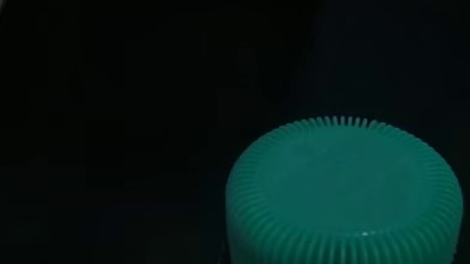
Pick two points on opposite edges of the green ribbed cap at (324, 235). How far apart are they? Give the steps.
Actual size ≈ 3.0 cm
Edges: (228, 235), (457, 235)
Apparent size = 457 − 228 = 229 px
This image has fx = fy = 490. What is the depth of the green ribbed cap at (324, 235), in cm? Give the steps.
Depth = focal length × actual size / apparent size = 490 × 3.0 / 229 = 6.4 cm
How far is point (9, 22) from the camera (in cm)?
56.1
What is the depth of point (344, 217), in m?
0.062
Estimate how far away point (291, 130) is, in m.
0.078
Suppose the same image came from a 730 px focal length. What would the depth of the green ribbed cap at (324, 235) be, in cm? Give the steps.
Depth = focal length × actual size / apparent size = 730 × 3.0 / 229 = 9.6 cm
